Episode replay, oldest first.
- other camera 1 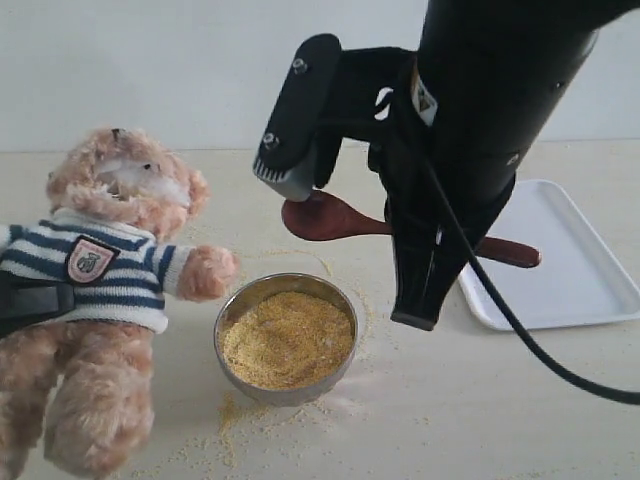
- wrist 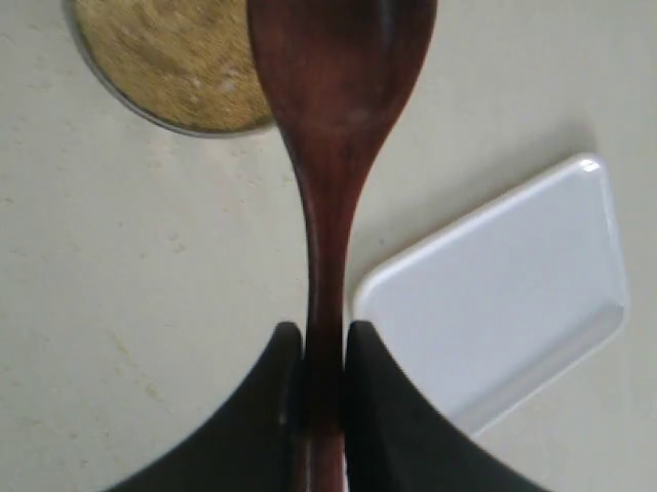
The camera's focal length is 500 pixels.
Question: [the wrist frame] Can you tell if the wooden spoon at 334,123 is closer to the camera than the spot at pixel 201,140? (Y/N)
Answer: Y.

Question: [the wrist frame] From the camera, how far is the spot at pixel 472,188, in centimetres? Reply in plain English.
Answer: Looks like 41.1cm.

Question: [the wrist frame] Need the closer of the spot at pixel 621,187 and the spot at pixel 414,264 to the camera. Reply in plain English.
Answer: The spot at pixel 414,264 is in front.

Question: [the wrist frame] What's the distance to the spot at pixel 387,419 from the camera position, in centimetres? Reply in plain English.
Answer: 7.7cm.

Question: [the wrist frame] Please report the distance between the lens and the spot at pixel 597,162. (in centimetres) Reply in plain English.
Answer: Somewhere near 45.4cm.

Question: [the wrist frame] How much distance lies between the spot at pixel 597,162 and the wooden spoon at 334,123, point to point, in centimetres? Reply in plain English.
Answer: It comes to 42.7cm.

